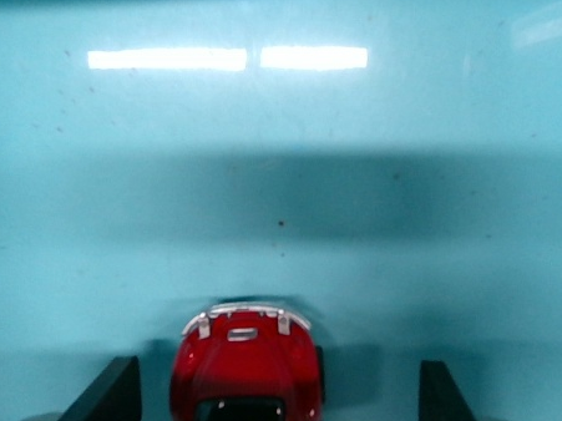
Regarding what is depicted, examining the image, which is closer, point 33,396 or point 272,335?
point 272,335

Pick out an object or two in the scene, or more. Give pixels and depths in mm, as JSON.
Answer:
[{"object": "red beetle toy", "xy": [247, 401], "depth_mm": 133}]

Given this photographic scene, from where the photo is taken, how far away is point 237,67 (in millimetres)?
147

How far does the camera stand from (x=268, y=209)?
6.10 inches

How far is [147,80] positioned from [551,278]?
145 mm

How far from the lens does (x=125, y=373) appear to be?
0.144 m

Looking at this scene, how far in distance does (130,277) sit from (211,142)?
0.051 metres

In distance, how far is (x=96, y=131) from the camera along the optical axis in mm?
153

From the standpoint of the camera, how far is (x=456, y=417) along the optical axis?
0.114 metres

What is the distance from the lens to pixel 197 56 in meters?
0.147

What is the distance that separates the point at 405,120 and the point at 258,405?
9.4 centimetres

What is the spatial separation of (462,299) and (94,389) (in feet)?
0.376

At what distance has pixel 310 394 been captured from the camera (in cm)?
14.2

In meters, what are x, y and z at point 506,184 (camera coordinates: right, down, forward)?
(0.073, -0.008, 0.150)

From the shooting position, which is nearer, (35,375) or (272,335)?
(272,335)

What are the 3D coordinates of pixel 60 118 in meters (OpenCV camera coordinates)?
(-0.068, -0.028, 0.152)

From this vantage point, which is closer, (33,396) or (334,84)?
(334,84)

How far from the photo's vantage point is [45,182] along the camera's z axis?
156mm
